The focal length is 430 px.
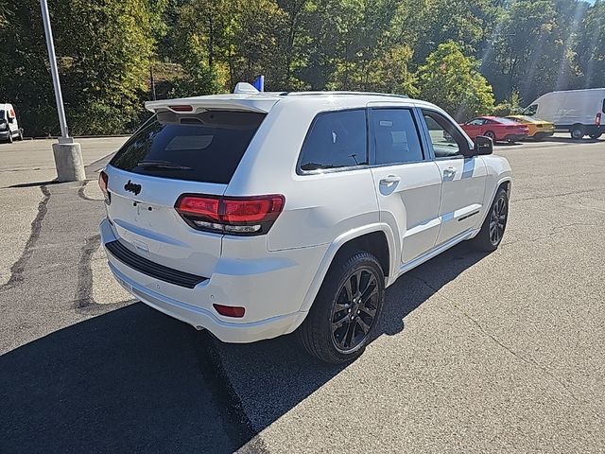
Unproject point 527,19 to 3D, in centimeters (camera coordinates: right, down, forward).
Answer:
(2508, -2308, 4762)

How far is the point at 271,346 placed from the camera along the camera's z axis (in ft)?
10.2

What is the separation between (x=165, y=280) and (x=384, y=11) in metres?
33.6

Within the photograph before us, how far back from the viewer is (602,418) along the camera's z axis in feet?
7.95

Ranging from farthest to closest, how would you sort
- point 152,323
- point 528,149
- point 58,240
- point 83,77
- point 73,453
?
point 83,77 → point 528,149 → point 58,240 → point 152,323 → point 73,453

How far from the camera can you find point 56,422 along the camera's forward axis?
2.35 metres

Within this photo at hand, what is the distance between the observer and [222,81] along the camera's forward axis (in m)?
30.3

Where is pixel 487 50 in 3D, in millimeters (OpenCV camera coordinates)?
(22552, -21514, 52250)

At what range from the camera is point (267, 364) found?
289cm

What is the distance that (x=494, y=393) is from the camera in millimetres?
2621

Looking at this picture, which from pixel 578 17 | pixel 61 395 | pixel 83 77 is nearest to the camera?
pixel 61 395

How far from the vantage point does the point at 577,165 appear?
13016 mm

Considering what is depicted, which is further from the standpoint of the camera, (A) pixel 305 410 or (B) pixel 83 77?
(B) pixel 83 77

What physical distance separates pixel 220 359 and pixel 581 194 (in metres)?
8.58

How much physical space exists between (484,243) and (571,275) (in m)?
0.92

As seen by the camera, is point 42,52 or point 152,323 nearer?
point 152,323

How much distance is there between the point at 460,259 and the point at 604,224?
10.4ft

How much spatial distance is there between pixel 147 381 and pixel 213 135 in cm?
158

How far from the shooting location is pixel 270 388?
266cm

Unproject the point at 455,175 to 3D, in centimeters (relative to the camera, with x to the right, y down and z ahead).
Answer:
(139, -47, 390)

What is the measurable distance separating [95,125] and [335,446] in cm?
2667

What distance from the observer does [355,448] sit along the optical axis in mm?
2207

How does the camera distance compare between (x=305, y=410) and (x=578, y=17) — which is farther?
(x=578, y=17)
